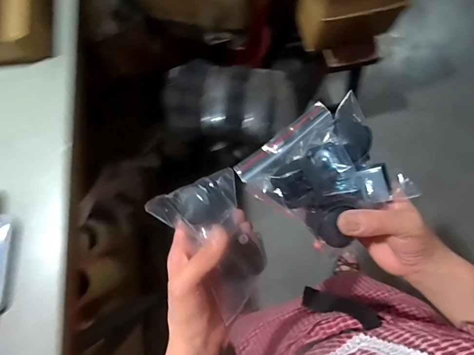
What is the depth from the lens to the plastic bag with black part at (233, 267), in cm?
33.9
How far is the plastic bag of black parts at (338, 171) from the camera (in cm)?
29.4
